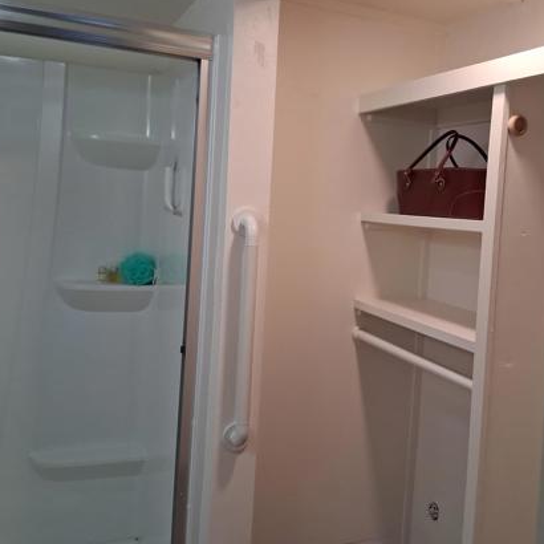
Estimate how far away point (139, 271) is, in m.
2.385
